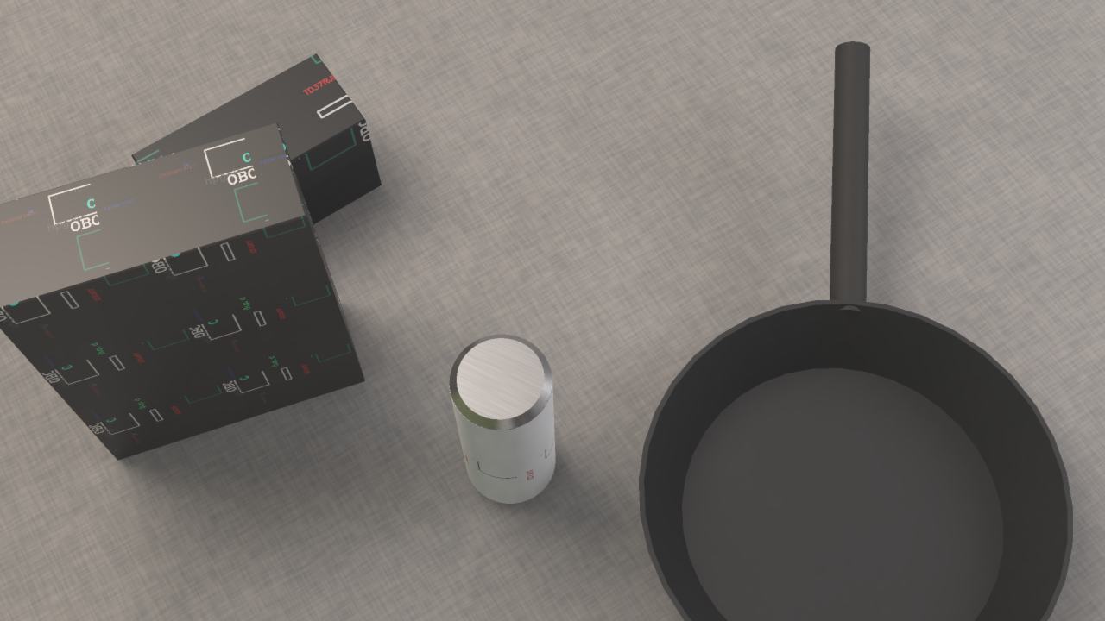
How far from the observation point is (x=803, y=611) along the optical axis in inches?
31.69

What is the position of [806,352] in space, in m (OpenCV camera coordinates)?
(0.154, 0.025, 0.859)

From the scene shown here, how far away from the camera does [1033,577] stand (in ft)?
2.581

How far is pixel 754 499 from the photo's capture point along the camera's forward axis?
0.833m

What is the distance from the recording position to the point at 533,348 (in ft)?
2.415

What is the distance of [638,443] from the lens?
0.853 m

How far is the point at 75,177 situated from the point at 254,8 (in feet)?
0.564

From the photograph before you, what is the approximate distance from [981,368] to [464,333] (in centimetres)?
31.0

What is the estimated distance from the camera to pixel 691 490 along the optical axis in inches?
32.91

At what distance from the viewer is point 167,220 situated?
0.681 meters

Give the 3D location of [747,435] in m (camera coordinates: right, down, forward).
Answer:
(0.116, 0.075, 0.850)

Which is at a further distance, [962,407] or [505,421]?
[962,407]

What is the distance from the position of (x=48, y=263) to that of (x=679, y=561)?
374 millimetres

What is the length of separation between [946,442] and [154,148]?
1.653 ft

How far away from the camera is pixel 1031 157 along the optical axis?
0.933 metres

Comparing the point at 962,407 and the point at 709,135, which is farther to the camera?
the point at 709,135

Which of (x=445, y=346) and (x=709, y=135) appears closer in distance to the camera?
(x=445, y=346)

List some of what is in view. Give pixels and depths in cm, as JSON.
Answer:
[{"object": "box", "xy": [176, 293], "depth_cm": 70.4}, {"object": "pan", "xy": [853, 454], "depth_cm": 84.4}]
